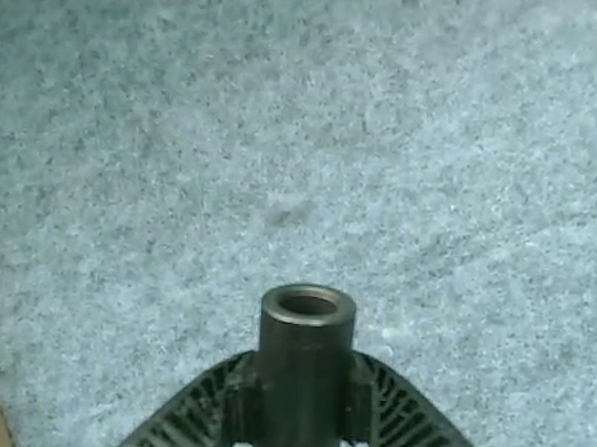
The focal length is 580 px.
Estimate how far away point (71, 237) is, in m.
0.220
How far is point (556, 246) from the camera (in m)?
0.185
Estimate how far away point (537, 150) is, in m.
0.193
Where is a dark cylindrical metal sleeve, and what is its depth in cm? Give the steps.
Location: (306, 320)
Edges: (258, 376), (345, 387)
Size in pixels = √((345 - 258)² + (387 - 376)²) = 88 px
Actual size ≈ 1.7 cm
Distance = focal length · actual size / size in pixels = 580 · 1.7 / 88 = 11.2 cm
